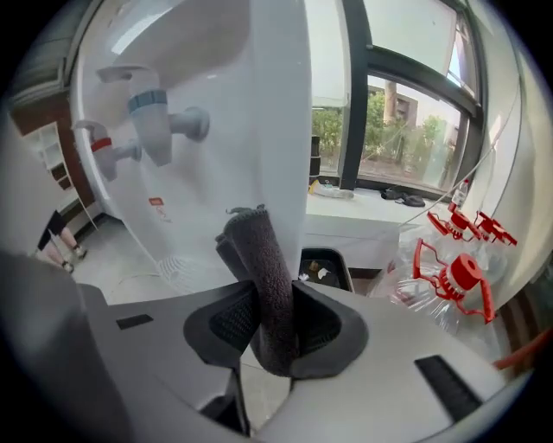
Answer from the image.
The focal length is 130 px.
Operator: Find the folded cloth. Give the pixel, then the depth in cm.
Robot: (x=257, y=260), 8.9 cm
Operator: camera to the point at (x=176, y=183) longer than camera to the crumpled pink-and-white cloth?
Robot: I can't spot any crumpled pink-and-white cloth.
